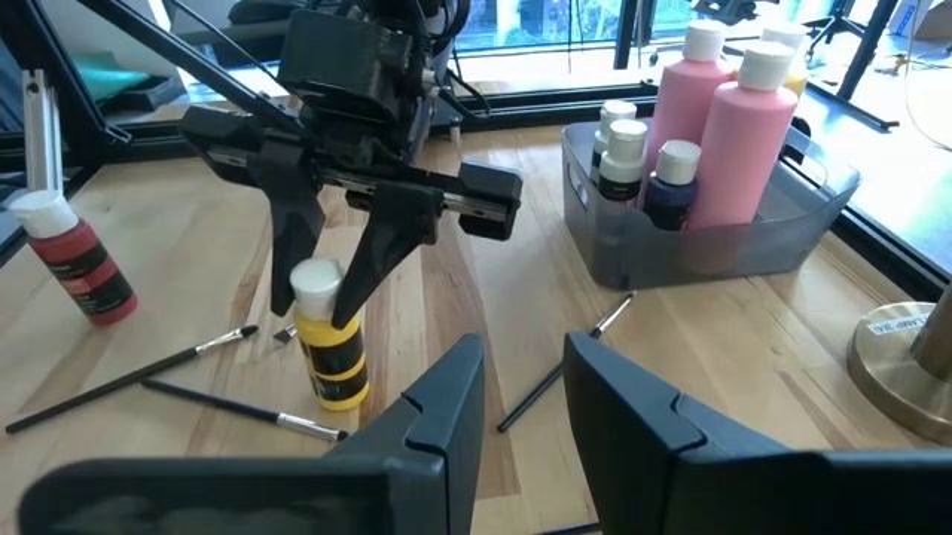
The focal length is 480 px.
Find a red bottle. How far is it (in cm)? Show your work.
Pixel: (69, 253)
Edges: (29, 194), (123, 319)
Size in the image = √((123 − 29)² + (319 − 194)²) = 156 px
True size ≈ 10.1 cm
Distance from the camera = focal length × true size / size in the image = 480 × 10.1 / 156 = 31.1 cm
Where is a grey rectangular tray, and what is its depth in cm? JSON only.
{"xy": [714, 240], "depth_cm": 34.2}
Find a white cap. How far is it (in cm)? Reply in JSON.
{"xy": [316, 278], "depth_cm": 24.1}
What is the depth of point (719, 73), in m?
0.34
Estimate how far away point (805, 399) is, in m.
0.29
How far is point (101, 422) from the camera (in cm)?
29.1
